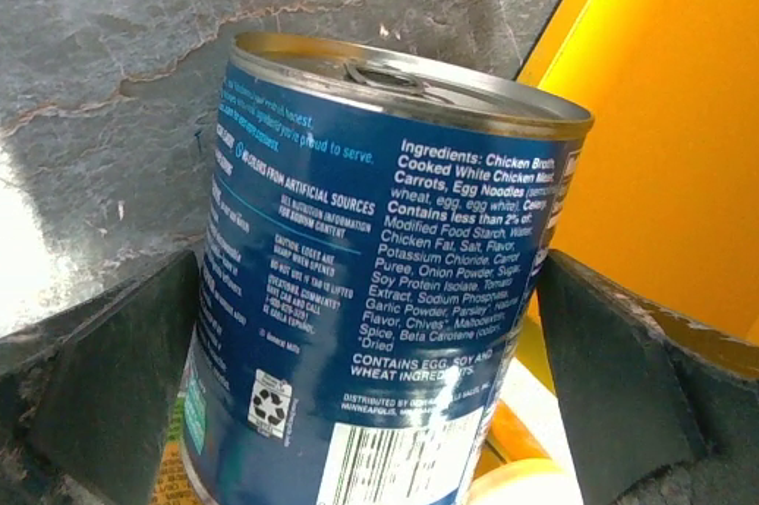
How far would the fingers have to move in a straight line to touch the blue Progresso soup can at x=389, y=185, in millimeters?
55 mm
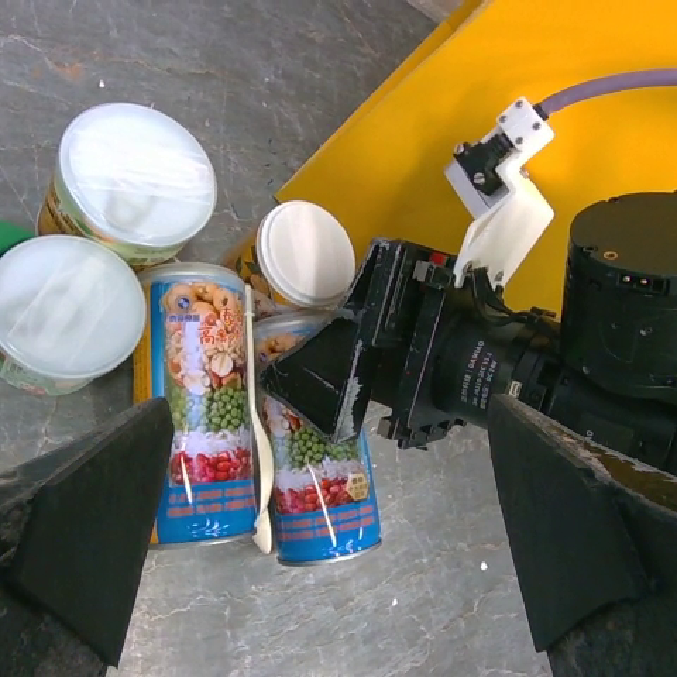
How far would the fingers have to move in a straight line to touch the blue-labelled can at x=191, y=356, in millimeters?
149 mm
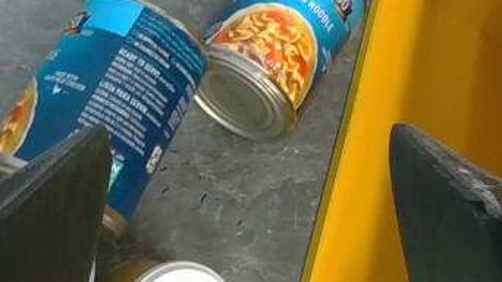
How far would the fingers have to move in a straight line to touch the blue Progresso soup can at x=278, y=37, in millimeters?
204 mm
